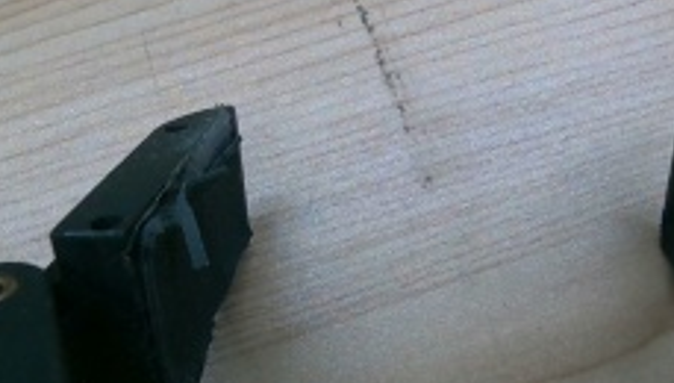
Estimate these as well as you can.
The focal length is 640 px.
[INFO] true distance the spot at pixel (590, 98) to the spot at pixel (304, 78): 5 centimetres.
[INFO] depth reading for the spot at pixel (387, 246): 11 centimetres.
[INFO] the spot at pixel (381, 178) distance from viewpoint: 11 centimetres.
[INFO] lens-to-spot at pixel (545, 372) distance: 10 centimetres.
